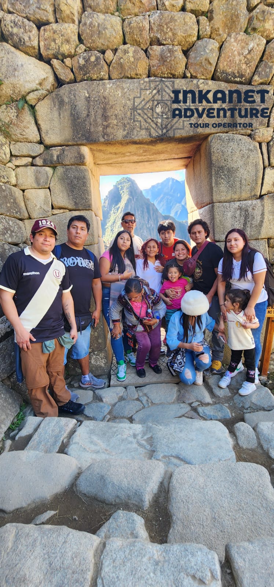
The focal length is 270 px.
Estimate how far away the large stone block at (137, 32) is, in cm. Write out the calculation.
Opposite edges: (143, 15), (143, 50)
Actual size ≈ 35.3 cm
Size in the image = 50 - 15 = 35 px
Depth = focal length · actual size / size in the image = 270 · 35.3 / 35 = 272.3 cm
